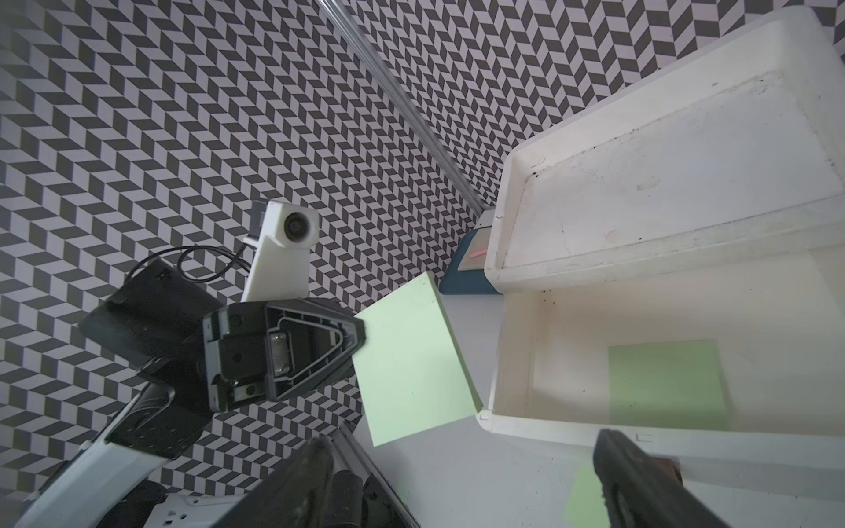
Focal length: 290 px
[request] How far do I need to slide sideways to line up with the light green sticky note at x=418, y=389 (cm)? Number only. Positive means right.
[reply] -1.5
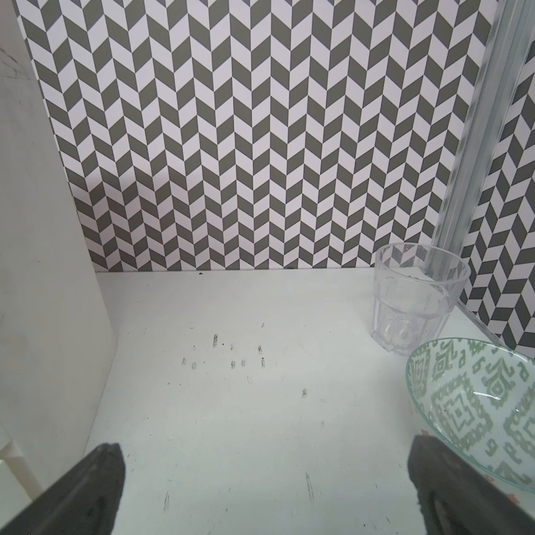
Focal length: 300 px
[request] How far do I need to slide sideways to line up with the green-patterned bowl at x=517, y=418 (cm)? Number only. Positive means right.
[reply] +20.2
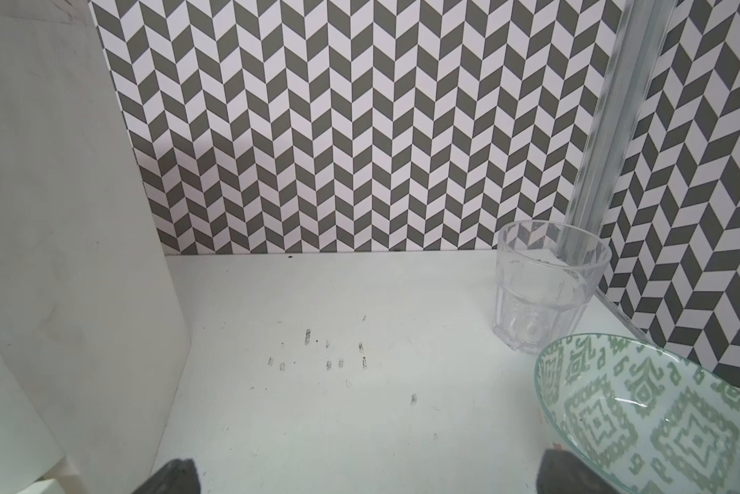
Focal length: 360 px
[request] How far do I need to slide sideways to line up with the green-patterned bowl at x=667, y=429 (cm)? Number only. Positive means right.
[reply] +20.2
